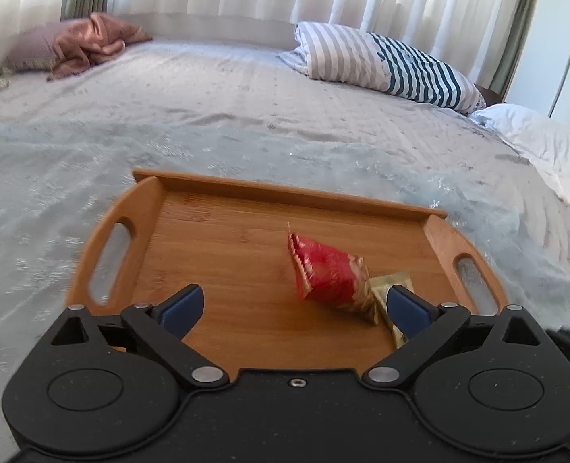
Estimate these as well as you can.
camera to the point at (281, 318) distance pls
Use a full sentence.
By my estimate, the point at (281, 318) is 8.5in from the camera.

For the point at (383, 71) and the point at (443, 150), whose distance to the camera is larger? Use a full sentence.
Of the point at (383, 71) and the point at (443, 150), the more distant from the viewpoint is the point at (383, 71).

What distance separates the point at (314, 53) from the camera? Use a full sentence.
Seen from the camera, the point at (314, 53) lies at a depth of 34.8in.

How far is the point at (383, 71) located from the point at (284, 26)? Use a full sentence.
Going straight from the point at (383, 71) to the point at (284, 26) covers 23.8in.

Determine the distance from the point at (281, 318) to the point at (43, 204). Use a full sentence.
The distance from the point at (281, 318) to the point at (43, 204) is 10.5in.

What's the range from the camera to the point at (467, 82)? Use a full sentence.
The camera sees the point at (467, 82) at a depth of 41.3in.

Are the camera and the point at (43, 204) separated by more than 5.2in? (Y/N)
Y

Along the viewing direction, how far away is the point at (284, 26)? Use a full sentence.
The camera depth at the point at (284, 26) is 47.4in.

